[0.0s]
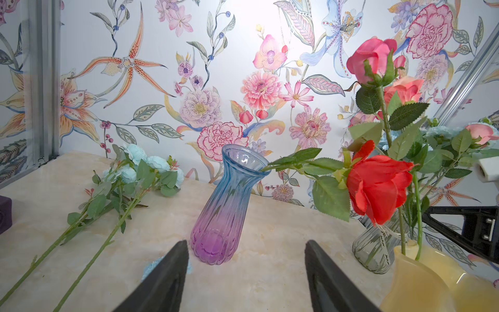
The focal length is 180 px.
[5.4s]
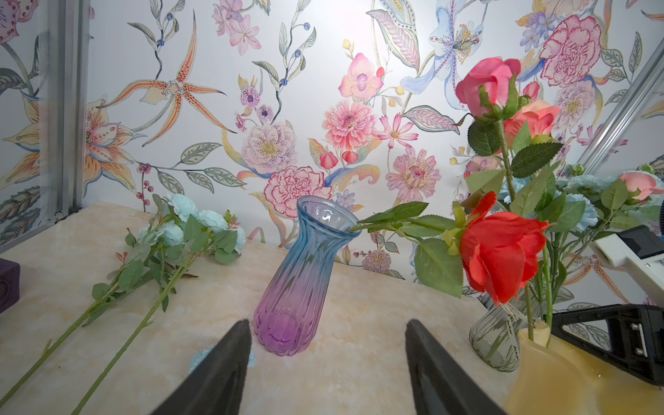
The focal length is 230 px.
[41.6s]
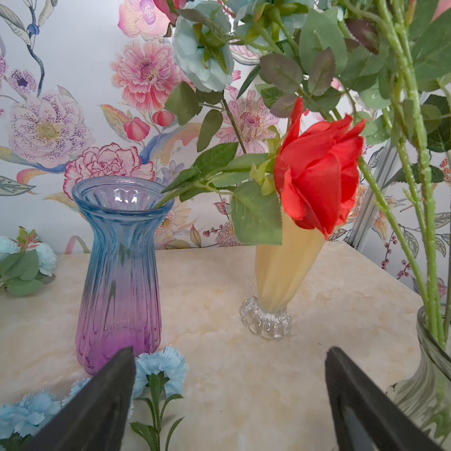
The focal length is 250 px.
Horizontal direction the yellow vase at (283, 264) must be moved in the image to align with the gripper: left.
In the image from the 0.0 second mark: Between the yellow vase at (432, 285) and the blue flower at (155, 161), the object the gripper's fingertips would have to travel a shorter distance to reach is the yellow vase.
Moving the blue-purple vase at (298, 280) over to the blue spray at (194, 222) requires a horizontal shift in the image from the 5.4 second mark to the left.
